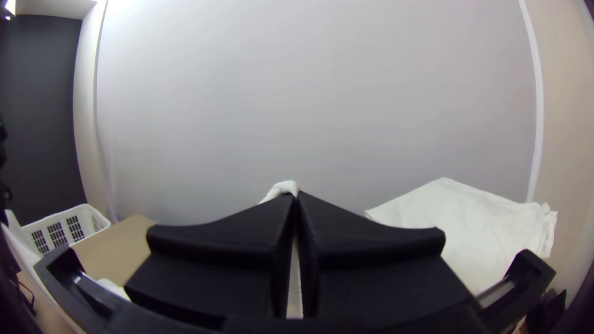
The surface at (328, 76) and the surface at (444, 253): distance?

approx. 41.9 cm

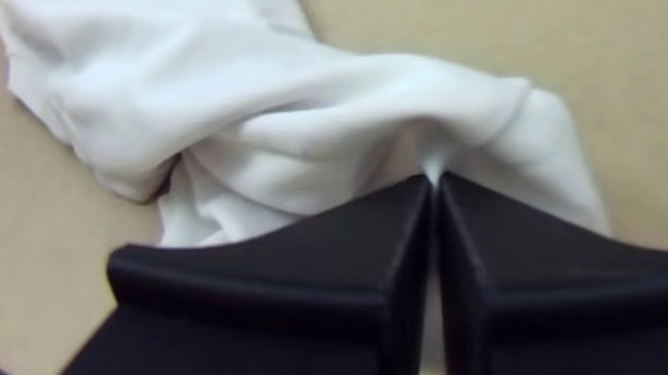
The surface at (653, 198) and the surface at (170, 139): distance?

approx. 19.3 cm

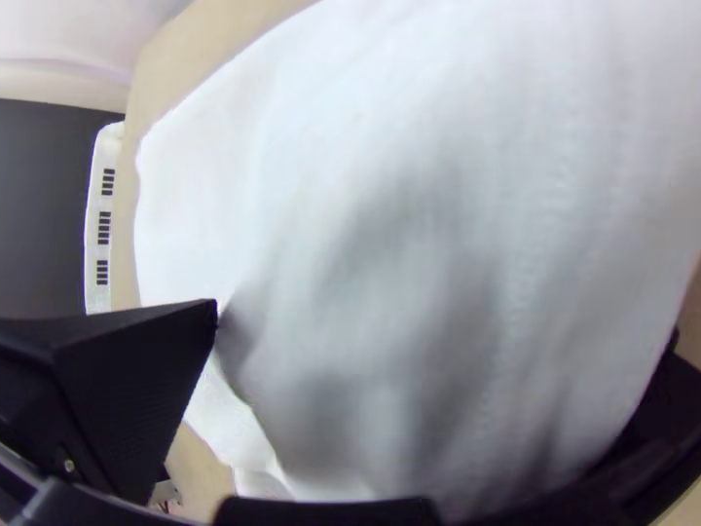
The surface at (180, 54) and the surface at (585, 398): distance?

approx. 39.7 cm

